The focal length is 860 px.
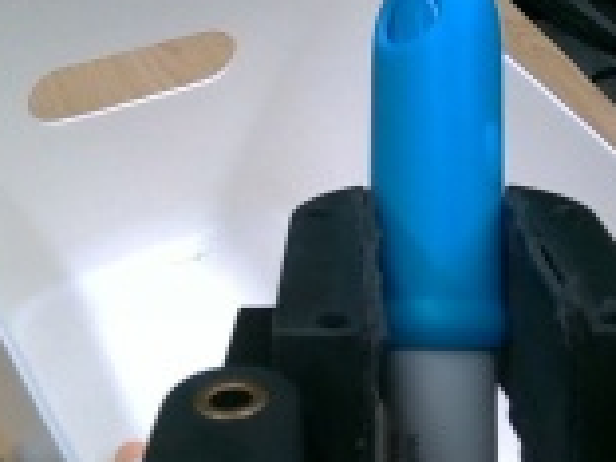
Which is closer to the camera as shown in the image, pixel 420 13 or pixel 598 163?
pixel 420 13

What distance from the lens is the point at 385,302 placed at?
98 millimetres

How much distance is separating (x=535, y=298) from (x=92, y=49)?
0.819 feet

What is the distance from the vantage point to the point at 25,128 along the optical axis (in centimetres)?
31.1

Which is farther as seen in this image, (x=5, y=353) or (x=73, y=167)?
(x=73, y=167)

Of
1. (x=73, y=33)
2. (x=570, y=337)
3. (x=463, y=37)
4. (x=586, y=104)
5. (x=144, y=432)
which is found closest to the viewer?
(x=570, y=337)

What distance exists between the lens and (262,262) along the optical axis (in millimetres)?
398

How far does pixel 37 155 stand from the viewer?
1.061ft

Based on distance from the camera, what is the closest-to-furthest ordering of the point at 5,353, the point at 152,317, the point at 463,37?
the point at 463,37
the point at 5,353
the point at 152,317

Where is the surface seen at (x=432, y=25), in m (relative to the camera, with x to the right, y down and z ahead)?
(0.016, -0.026, 0.109)

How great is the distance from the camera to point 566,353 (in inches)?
2.90

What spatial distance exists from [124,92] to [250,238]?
0.402 feet

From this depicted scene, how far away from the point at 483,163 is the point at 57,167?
25.7 cm

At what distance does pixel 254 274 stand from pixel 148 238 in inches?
1.96

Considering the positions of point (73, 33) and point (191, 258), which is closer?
point (73, 33)

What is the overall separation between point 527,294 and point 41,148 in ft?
0.870

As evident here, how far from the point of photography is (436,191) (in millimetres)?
101

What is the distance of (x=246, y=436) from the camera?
2.57 inches

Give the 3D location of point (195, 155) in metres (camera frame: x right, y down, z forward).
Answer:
(-0.047, -0.033, 0.373)

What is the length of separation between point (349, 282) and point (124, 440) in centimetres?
27.2

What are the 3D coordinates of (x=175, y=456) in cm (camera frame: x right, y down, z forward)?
(-0.9, 1.6, 6.4)

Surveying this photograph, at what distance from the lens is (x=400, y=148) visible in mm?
105

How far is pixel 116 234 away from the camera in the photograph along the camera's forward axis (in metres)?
0.375
